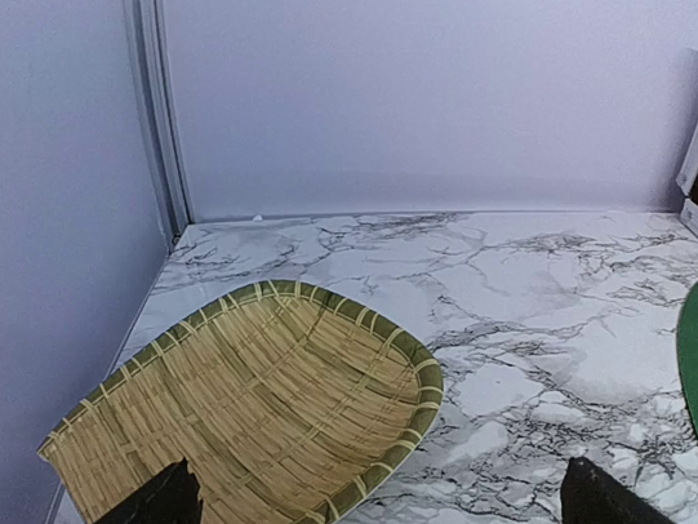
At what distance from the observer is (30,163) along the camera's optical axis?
0.235 meters

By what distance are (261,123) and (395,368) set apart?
300 millimetres

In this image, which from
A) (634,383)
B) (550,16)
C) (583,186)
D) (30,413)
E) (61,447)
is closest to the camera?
(61,447)

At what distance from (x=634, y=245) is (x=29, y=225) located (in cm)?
54.2

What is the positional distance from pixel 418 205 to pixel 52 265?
0.376m

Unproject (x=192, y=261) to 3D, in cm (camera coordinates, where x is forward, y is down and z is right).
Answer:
(39.6, -0.1, -14.8)

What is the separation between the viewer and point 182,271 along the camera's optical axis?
381 millimetres

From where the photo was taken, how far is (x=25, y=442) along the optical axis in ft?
0.676

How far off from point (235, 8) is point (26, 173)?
248 millimetres

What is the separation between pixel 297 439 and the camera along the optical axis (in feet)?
0.739

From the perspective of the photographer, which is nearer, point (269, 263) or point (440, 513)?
point (440, 513)

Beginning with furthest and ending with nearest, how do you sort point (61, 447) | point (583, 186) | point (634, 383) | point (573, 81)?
1. point (583, 186)
2. point (573, 81)
3. point (634, 383)
4. point (61, 447)

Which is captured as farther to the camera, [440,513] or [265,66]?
[265,66]

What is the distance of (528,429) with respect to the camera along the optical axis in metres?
0.229

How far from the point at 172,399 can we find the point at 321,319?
0.109 metres

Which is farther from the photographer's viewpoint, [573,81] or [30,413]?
[573,81]

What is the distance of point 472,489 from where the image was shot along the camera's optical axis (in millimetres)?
200

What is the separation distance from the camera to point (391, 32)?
0.379 m

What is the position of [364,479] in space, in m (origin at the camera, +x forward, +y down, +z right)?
(0.176, 0.096, 0.006)

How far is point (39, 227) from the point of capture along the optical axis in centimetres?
24.9

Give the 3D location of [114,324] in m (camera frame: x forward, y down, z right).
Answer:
(0.348, 0.055, -0.210)

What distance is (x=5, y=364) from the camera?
20.3 cm

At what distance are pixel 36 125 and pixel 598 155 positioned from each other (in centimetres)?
55.3
